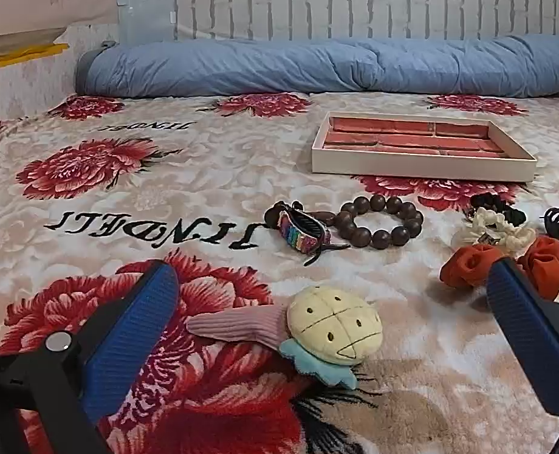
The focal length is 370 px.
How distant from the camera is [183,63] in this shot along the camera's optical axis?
1.049 metres

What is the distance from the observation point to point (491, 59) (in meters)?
0.950

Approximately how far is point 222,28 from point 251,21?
12.4 cm

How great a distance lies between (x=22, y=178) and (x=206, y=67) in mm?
683

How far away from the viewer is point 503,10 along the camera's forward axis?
118.3 cm

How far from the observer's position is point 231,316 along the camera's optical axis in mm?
251

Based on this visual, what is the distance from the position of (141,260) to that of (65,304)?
0.090 meters

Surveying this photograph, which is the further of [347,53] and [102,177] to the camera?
[347,53]

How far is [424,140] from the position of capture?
632mm

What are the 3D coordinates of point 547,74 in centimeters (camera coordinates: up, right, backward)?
(45.3, 84.5, -89.1)

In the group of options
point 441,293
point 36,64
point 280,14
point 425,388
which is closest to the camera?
point 425,388

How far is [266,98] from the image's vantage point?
3.184ft

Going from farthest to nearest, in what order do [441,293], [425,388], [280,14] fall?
1. [280,14]
2. [441,293]
3. [425,388]

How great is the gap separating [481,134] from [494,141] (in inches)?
1.70

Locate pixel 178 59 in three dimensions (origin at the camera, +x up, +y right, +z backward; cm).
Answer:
(50.1, -32.6, -105.5)

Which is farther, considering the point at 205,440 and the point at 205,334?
the point at 205,334

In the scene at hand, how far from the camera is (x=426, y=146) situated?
23.71 inches

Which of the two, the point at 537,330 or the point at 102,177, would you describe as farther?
the point at 102,177

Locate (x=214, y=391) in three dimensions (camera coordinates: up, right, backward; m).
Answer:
(-0.099, -0.041, -0.208)

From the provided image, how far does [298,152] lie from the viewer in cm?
59.9

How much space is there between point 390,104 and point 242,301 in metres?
0.767

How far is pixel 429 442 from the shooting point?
6.52 inches

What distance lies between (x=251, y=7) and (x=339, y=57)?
0.567m
